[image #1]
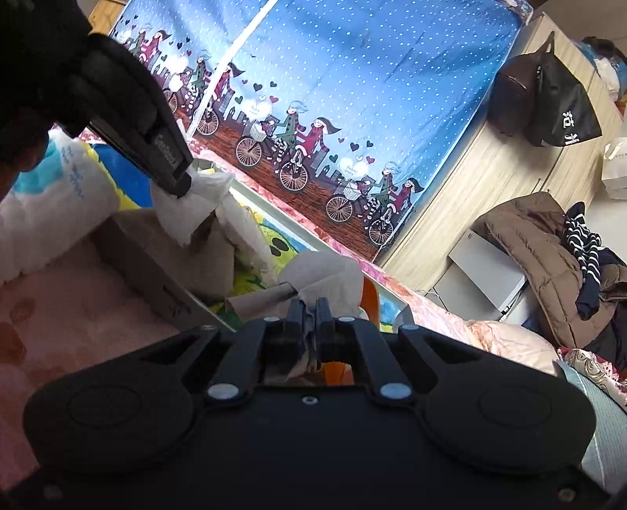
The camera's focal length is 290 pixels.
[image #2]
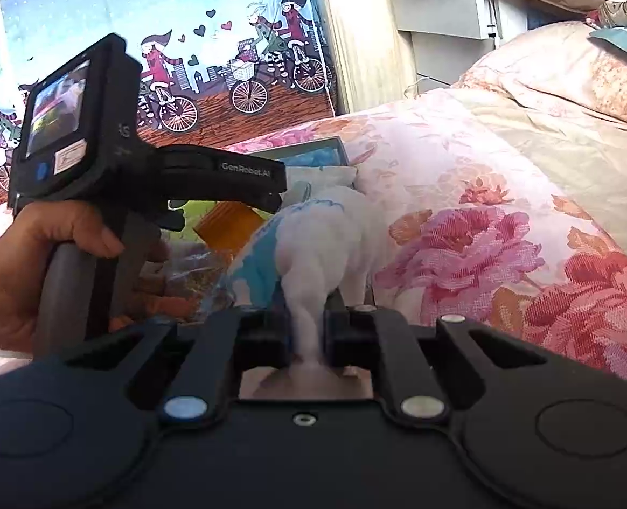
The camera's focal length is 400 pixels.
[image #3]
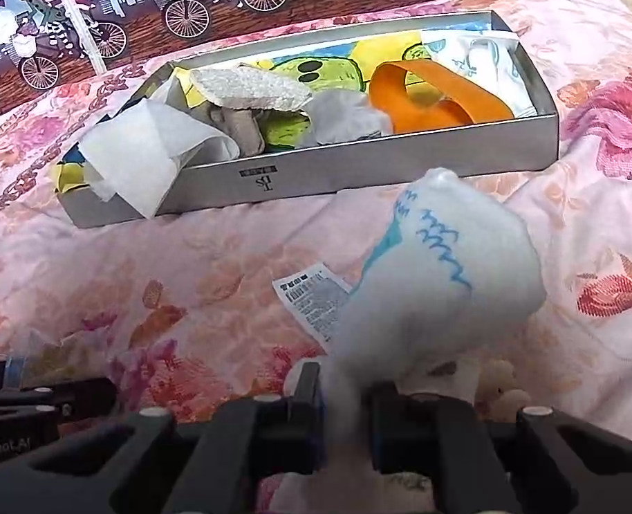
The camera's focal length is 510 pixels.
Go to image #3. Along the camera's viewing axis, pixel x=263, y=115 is 386mm out.
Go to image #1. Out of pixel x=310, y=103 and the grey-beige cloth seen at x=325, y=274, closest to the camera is the grey-beige cloth seen at x=325, y=274.
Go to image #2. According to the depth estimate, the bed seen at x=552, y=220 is 260mm from the camera.
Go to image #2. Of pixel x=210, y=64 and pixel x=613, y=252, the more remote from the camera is pixel x=210, y=64.
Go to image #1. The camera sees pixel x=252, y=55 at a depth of 819mm.
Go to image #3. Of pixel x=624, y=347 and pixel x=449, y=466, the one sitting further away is pixel x=624, y=347.
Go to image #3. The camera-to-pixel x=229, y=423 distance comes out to 85mm.
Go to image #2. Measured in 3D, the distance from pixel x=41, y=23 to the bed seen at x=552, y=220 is 1187mm.
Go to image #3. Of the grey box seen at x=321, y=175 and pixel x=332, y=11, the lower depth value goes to the grey box seen at x=321, y=175.
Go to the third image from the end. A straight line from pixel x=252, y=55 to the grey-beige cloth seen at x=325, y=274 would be 928mm long.
